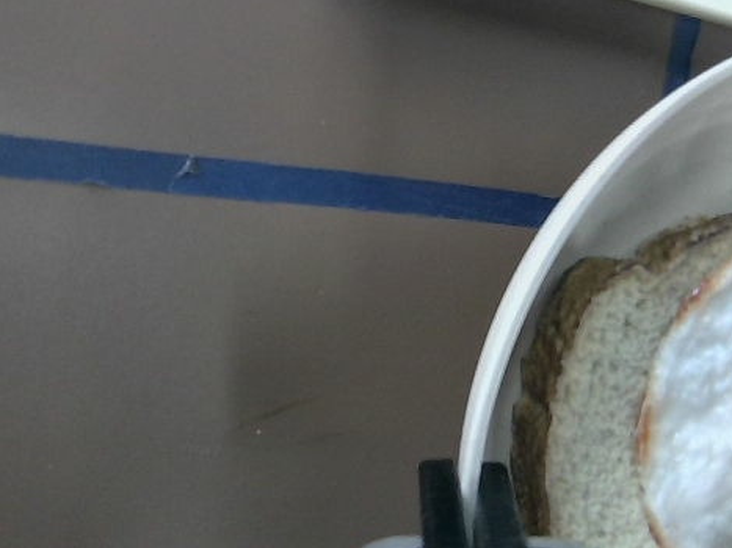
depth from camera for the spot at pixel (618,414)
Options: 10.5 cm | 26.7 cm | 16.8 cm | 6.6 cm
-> 16.8 cm
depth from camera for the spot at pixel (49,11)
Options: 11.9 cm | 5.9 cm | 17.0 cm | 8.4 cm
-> 17.0 cm
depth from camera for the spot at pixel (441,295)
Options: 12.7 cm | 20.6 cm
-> 20.6 cm
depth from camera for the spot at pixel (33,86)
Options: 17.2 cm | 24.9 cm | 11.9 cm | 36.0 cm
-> 17.2 cm
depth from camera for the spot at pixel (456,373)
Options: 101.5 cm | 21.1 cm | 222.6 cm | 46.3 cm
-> 21.1 cm
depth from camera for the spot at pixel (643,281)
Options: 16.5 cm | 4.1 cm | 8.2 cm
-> 16.5 cm
